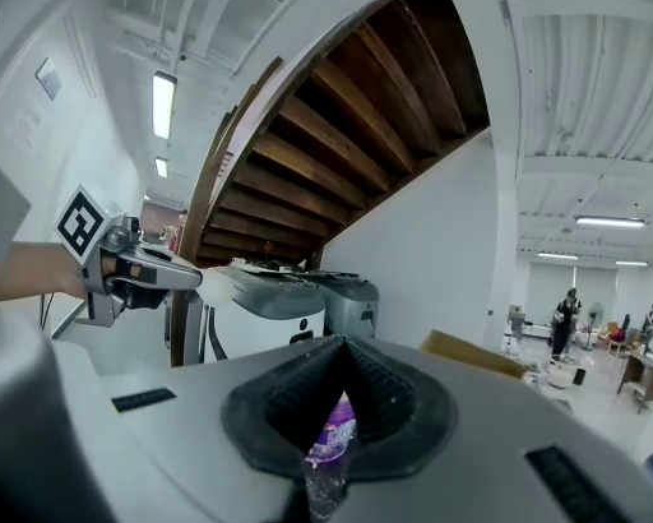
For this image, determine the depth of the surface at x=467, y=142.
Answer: 1.17 m.
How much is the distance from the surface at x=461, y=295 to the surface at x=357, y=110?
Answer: 1.45 m.
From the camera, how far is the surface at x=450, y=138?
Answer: 1.22 m.
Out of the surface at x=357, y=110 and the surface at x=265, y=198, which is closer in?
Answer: The surface at x=357, y=110.
